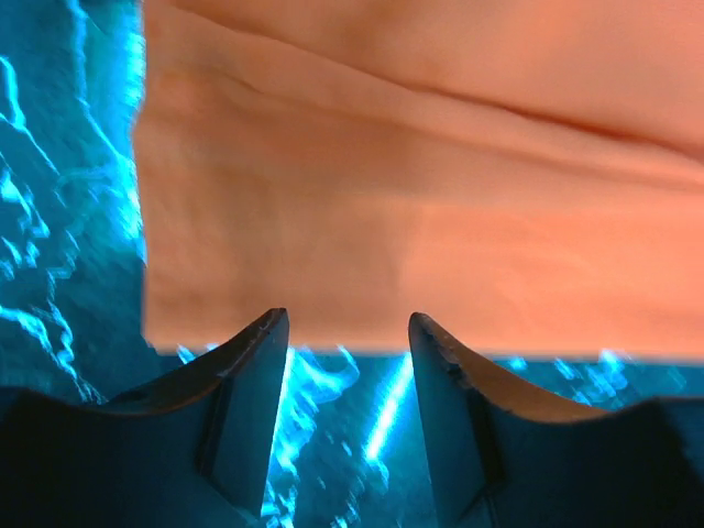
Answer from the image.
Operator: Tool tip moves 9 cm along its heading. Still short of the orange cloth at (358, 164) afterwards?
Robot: no
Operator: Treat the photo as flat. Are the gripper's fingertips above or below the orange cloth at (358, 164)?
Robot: below
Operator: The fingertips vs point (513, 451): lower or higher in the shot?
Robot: higher
